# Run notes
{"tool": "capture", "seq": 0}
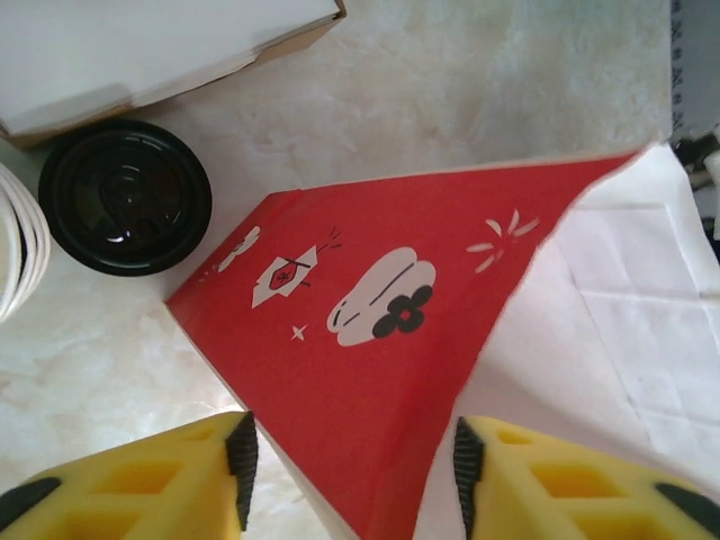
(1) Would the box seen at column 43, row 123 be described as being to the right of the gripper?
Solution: no
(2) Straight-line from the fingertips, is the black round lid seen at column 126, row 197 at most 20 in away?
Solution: yes
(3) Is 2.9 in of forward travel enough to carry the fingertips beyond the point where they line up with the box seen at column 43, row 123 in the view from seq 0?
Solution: no
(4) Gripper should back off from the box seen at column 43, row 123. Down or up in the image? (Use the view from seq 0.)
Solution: down
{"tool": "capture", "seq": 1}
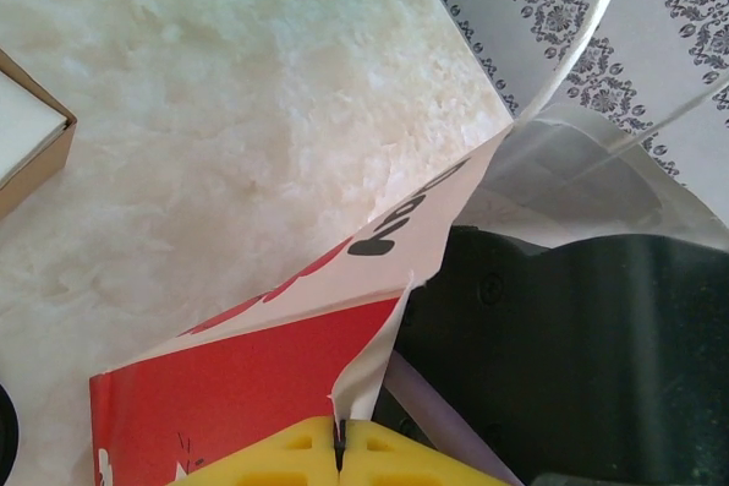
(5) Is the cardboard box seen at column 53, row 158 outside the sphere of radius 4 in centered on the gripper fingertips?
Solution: yes
